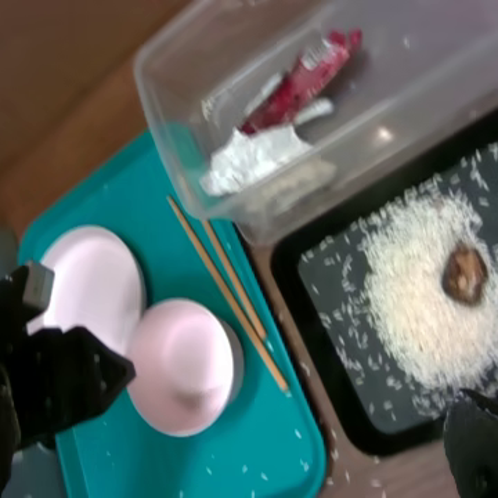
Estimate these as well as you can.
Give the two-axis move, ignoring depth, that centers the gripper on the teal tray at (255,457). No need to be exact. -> Right by 1 inch; down by 11 inches.
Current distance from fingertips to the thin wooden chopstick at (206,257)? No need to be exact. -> Approx. 14 inches.
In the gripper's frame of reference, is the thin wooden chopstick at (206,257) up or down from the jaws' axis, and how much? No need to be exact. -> You'd move 5 inches down.
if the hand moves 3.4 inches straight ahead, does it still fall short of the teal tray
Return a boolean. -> True
